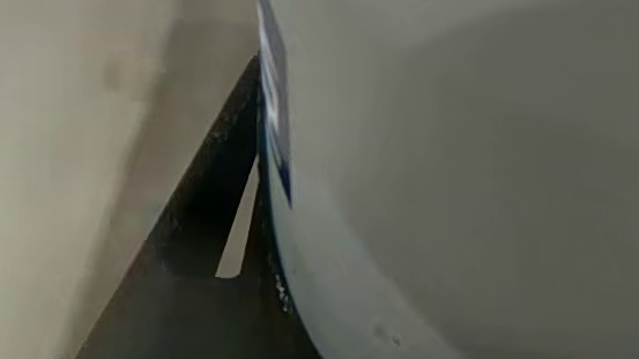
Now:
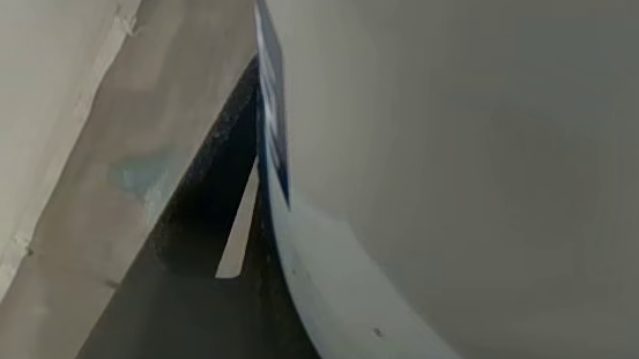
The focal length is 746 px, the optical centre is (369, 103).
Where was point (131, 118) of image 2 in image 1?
[154, 180]
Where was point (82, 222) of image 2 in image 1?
[125, 263]
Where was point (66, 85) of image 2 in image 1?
[104, 162]
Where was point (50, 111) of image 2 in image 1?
[94, 183]
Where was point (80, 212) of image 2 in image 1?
[123, 256]
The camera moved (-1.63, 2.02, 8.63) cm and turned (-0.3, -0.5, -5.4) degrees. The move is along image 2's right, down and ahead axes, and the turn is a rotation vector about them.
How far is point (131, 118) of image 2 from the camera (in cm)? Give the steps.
In image 1: (154, 180)
Lens distortion: small
With the camera's turn undone = (154, 180) rotated by (0.3, 0.5, 5.4) degrees = (155, 156)
Disparity in y = 156 − 118 = 38 px
Pixels from centre = 156 − 103 = 53 px
Depth = (focal length × move down − pixels from centre × move ahead) ÷ disparity = (746 × 2.02 − 53 × 8.63) ÷ 38 = (1506.92 − 457.39) ÷ 38 = 1049.53 ÷ 38 = 27.6 cm
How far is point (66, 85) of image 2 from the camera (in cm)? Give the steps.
In image 1: (104, 162)
Lens distortion: small
With the camera's turn undone = (104, 162) rotated by (0.3, 0.5, 5.4) degrees = (107, 133)
Disparity in y = 133 − 85 = 48 px
Pixels from centre = 133 − 103 = 30 px
Depth = (focal length × move down − pixels from centre × move ahead) ÷ disparity = (746 × 2.02 − 30 × 8.63) ÷ 48 = (1506.92 − 258.9) ÷ 48 = 1248.02 ÷ 48 = 26.0 cm
